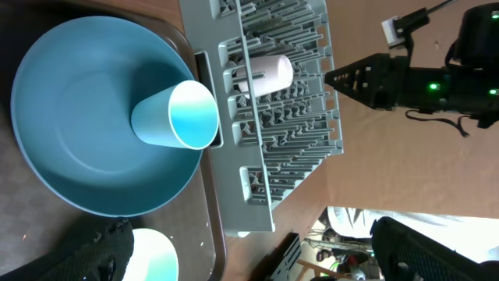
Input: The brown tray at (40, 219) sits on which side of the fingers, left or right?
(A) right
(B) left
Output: (B)
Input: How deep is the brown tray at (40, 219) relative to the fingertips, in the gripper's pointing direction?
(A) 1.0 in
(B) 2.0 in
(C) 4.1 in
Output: (C)
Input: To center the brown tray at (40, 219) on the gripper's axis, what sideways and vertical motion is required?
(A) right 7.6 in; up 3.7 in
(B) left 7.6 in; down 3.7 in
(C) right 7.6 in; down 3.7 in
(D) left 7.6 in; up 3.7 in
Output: (B)
